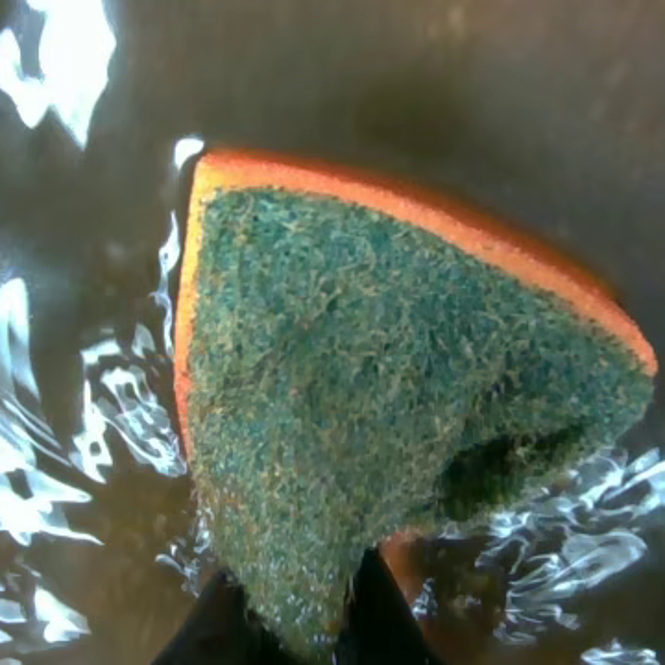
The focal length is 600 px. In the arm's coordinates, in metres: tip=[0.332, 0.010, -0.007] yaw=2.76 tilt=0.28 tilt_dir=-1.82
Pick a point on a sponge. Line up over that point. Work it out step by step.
Sponge: at (412, 362)
Going straight down, the gripper lands at: (300, 546)
Gap right in the picture ~ 0.014 m
Gap up in the picture ~ 0.034 m
Picture right, in the arm's axes = (cos(yaw), sin(yaw)) = (cos(2.76), sin(2.76)) = (-0.928, 0.372)
Picture up, in the arm's axes = (-sin(yaw), cos(yaw)) = (-0.372, -0.928)
Move = gap right * picture right + gap up * picture up = 0.014 * (-0.928, 0.372) + 0.034 * (-0.372, -0.928) = (-0.026, -0.026) m
Target = tip + move = (0.332, 0.010) + (-0.026, -0.026) = (0.306, -0.016) m
Length of the move = sqrt((-0.026)**2 + (-0.026)**2) = 0.037 m
Lined up before moving (within 0.02 m)? 0.037 >= 0.02, so no
